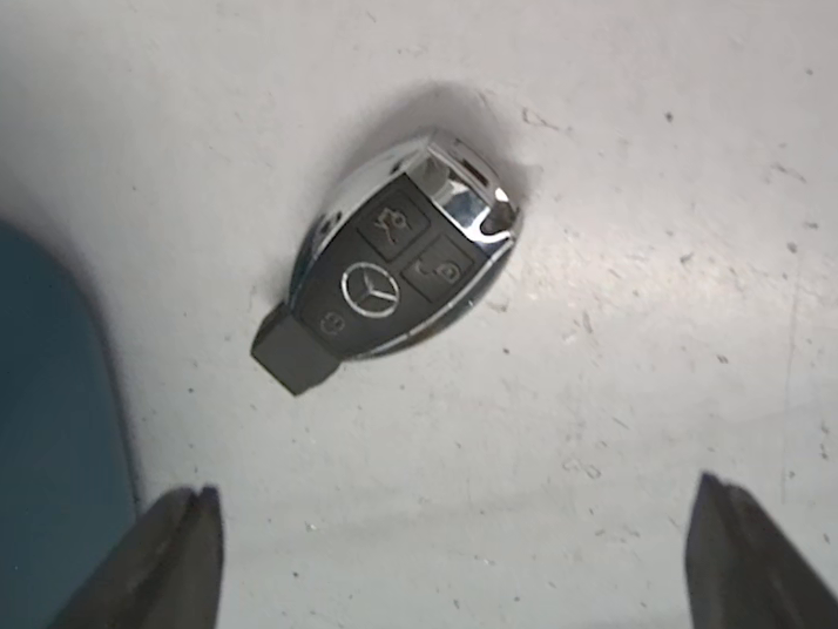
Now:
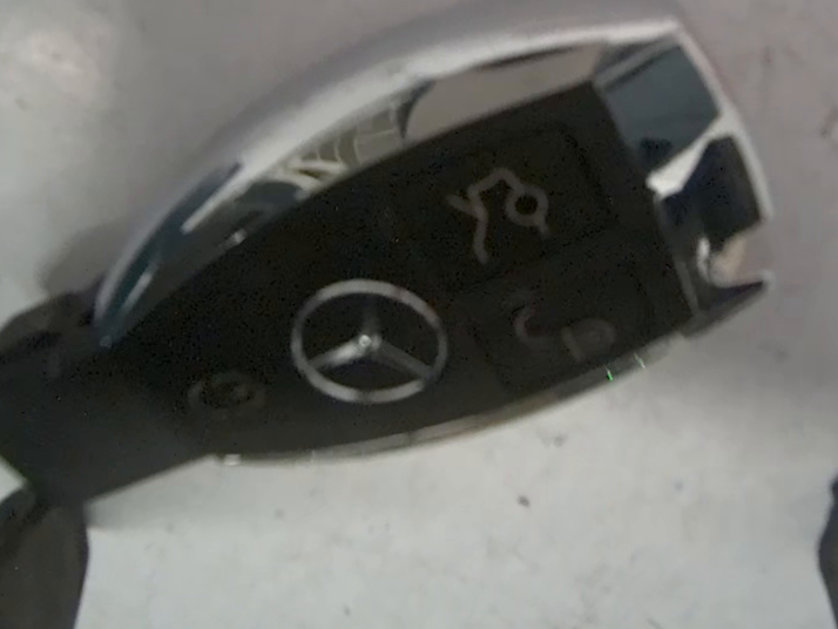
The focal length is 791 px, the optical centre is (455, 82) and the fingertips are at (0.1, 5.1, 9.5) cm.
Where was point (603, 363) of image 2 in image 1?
[468, 280]
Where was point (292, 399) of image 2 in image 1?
[354, 321]
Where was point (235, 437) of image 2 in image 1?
[344, 345]
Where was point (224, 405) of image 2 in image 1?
[333, 329]
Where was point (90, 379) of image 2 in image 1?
[285, 327]
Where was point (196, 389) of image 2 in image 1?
[321, 323]
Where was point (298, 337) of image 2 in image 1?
[345, 291]
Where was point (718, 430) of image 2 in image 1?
[575, 283]
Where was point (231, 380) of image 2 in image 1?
[331, 316]
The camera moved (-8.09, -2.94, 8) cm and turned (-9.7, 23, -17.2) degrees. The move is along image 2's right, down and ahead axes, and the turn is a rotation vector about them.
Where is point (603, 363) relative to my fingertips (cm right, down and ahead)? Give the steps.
Match in image 1: (468, 280)
Lens distortion: small
With the camera's turn undone = (468, 280) rotated by (9.7, -23, 17.2) degrees = (98, 98)
Shift in x = 98 − 603 = -505 px
Pixels from centre = 98 − 455 = -357 px
Depth = (focal length × move right − pixels from centre × move ahead) / shift = (791 × (-8.09) − (-357) × 8) / (-505) = (-6399.19 − (-2856)) / (-505) = -3543.19 / (-505) = 7.0 cm
Right of the camera ≈ 1.3 cm
Down from the camera ≈ 2.3 cm
Offset = (right, down, depth) − fingertips = (1.3, 2.3, 7.0) − (0.1, 5.1, 9.5) = (1.2, -2.8, -2.5) cm
Would the fingertips close on that exact spot? no
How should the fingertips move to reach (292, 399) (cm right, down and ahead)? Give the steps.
Match in image 1: (354, 321)
Lens distortion: small
With the camera's turn undone = (354, 321) rotated by (9.7, -23, 17.2) degrees = (-51, 110)
Shift in x = -51 − 292 = -343 px
Pixels from centre = -51 − 455 = -506 px
Depth = (focal length × move right − pixels from centre × move ahead) / shift = (791 × (-8.09) − (-506) × 8) / (-343) = (-6399.19 − (-4048)) / (-343) = -2351.19 / (-343) = 6.9 cm
Right of the camera = (x − centre x) × depth / focal length = (292 − 455) × 6.9 / 791 = -1.4 cm
Down from the camera = (y − centre y) × depth / focal length = (399 − 82) × 6.9 / 791 = 2.8 cm
Offset = (right, down, depth) − fingertips = (-1.4, 2.8, 6.9) − (0.1, 5.1, 9.5) = (-1.5, -2.3, -2.6) cm
Would the fingertips close on that exact spot? no
